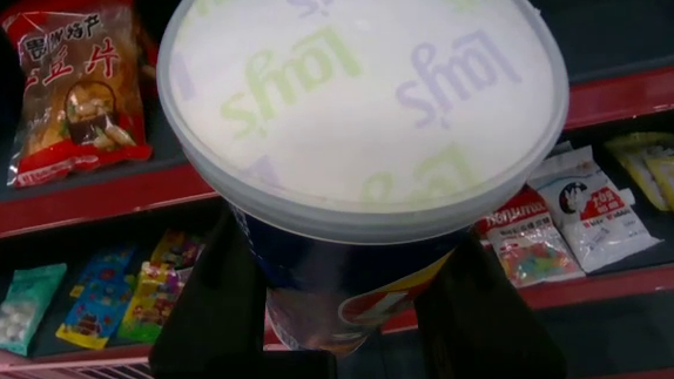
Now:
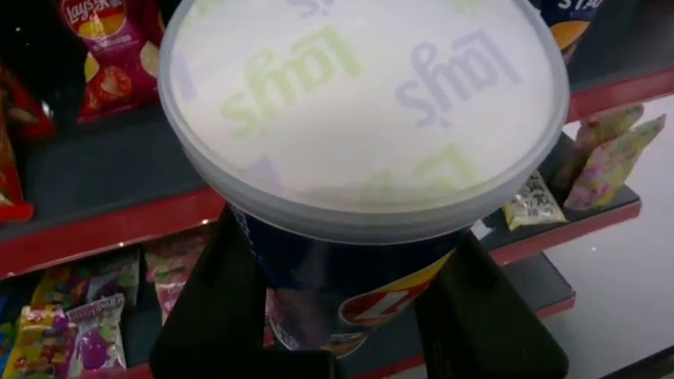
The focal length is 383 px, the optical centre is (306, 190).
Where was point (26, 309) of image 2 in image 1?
[146, 264]
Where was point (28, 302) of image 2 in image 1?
[149, 258]
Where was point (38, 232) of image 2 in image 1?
[154, 171]
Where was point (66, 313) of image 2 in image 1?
[177, 272]
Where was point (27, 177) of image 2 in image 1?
[151, 125]
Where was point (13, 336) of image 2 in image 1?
[134, 286]
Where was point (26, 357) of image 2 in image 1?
[142, 306]
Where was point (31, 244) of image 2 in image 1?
[147, 182]
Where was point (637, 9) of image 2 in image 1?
out of view
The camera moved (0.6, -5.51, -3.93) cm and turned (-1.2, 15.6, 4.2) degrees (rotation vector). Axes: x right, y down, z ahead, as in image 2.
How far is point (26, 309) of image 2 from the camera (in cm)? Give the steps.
In image 1: (146, 264)
Lens distortion: small
Corrected for the turn = (146, 264) rotated by (1.2, -15.6, -4.2) degrees = (12, 285)
Parallax in y = 285 - 309 = -24 px
Pixels from centre = 285 - 190 = 95 px
Depth = (focal length * move down - pixels from centre * move ahead) / parallax = (383 * (-5.51) - 95 * (-3.93)) / (-24) = (-2110.33 - (-373.35)) / (-24) = -1736.98 / (-24) = 72.4 cm
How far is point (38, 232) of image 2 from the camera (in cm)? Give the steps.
In image 1: (154, 171)
Lens distortion: small
Corrected for the turn = (154, 171) rotated by (1.2, -15.6, -4.2) degrees = (13, 176)
Parallax in y = 176 - 232 = -56 px
Pixels from centre = 176 - 190 = -14 px
Depth = (focal length * move down - pixels from centre * move ahead) / parallax = (383 * (-5.51) - (-14) * (-3.93)) / (-56) = (-2110.33 - 55.02) / (-56) = -2165.35 / (-56) = 38.7 cm
